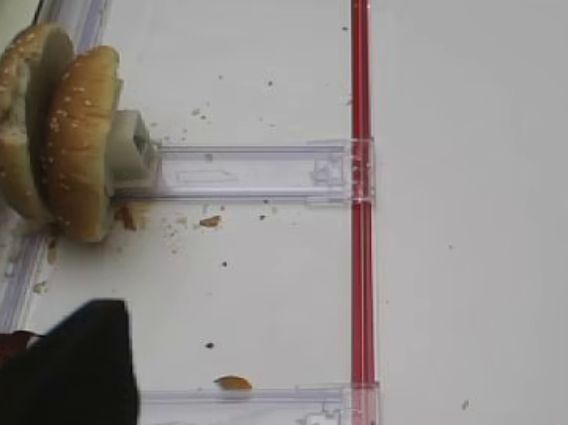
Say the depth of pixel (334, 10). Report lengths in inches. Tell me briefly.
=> Roughly 18.7 inches.
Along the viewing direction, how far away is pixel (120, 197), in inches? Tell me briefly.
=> I'd say 16.1 inches.
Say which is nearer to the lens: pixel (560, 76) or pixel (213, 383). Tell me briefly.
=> It's pixel (213, 383).
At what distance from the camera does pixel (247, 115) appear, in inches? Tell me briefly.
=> 17.1 inches from the camera.
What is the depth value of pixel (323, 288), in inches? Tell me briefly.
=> Depth: 14.7 inches.
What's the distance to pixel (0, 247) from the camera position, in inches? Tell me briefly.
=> Its depth is about 15.7 inches.
